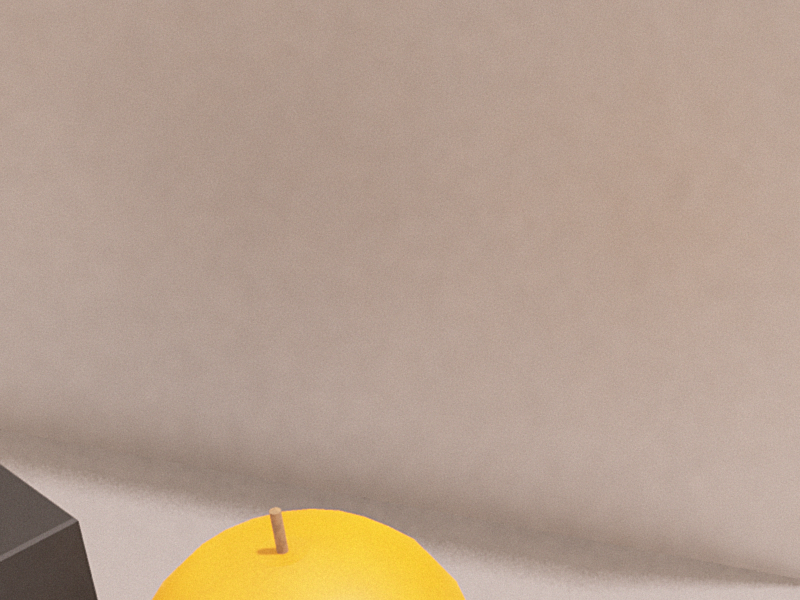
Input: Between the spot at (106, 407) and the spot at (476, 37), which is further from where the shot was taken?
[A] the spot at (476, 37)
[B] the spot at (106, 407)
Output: [B]
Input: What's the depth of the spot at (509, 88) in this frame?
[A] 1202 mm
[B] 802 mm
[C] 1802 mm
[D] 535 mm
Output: [D]
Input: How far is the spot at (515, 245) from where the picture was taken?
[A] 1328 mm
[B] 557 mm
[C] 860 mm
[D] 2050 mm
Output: [B]
